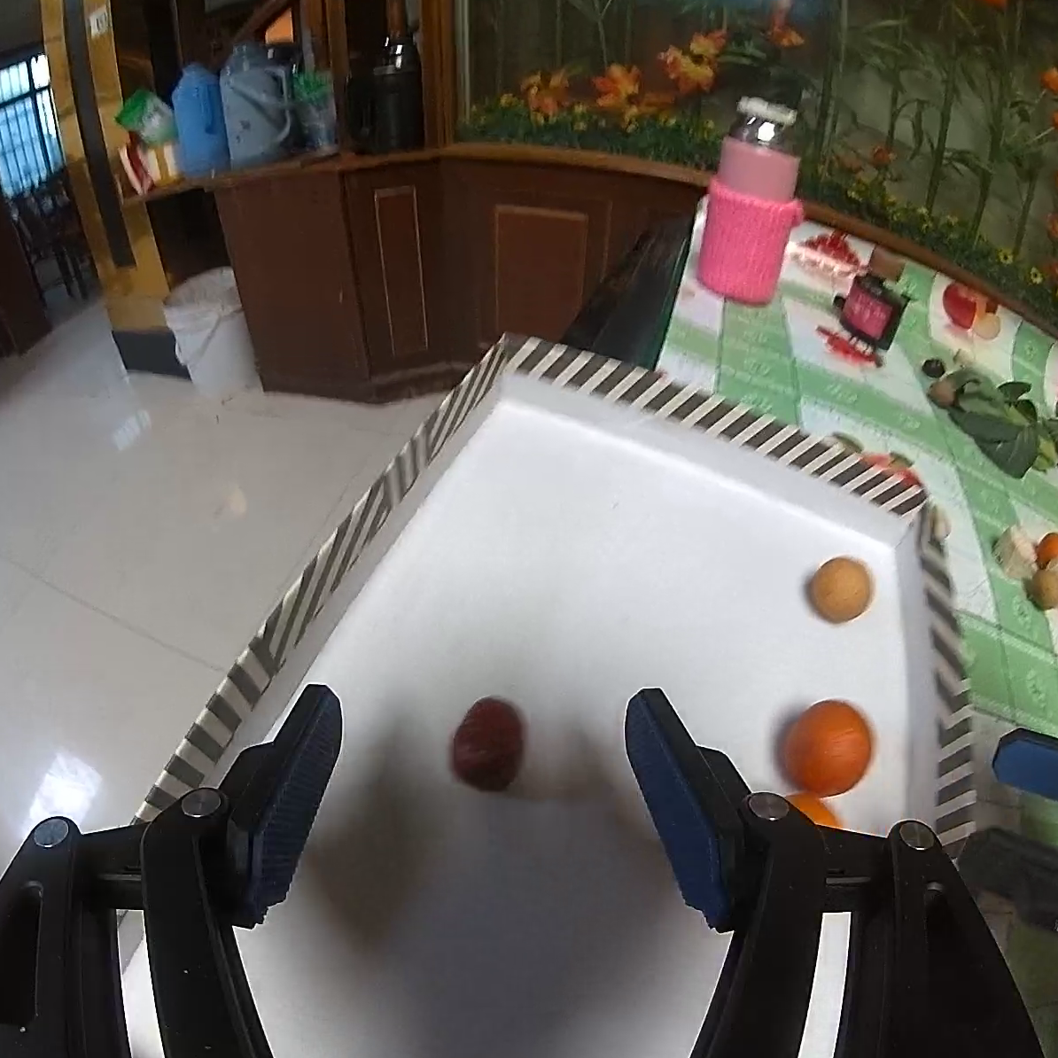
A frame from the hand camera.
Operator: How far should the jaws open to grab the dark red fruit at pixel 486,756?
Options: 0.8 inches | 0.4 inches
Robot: 0.8 inches
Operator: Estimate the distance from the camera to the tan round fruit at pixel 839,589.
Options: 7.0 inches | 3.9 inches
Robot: 7.0 inches
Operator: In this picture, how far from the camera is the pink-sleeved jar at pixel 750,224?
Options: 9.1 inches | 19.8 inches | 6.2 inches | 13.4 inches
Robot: 13.4 inches
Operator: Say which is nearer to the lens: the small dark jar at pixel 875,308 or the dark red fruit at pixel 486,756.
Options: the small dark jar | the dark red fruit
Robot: the dark red fruit
